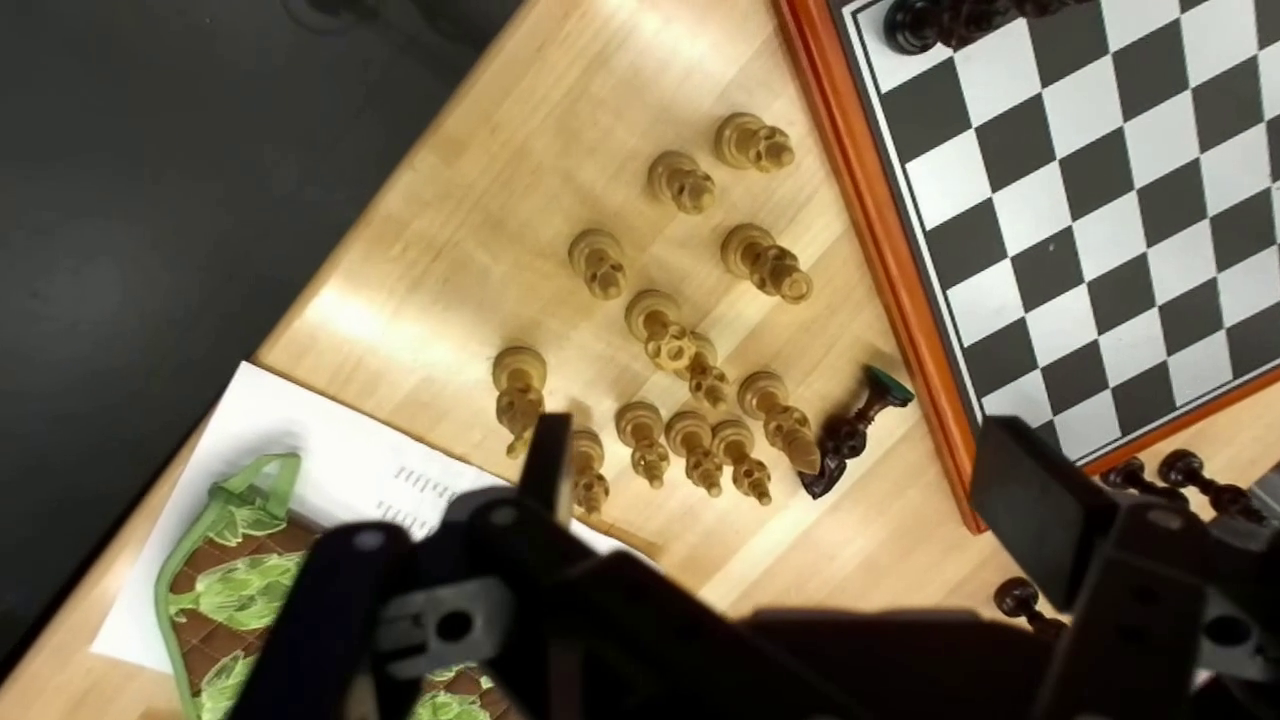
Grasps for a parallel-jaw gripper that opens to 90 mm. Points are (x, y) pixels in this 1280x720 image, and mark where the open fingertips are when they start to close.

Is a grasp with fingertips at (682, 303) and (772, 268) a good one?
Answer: No

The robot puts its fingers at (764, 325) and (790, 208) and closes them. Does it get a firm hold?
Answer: Yes

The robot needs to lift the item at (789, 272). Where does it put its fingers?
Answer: [[719, 258], [824, 275]]

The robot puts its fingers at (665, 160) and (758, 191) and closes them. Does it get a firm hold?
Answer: No

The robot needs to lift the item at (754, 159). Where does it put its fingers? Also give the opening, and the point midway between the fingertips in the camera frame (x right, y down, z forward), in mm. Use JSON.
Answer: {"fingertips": [[749, 187], [770, 102]], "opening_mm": 40, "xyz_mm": [56, -102, 348]}

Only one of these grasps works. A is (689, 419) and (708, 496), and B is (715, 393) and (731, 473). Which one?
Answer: A

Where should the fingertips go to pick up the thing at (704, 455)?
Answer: [[679, 487], [719, 431]]

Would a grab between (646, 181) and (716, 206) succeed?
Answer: Yes

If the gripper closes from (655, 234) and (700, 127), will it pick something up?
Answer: Yes

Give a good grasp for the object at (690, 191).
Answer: [[673, 133], [700, 239]]

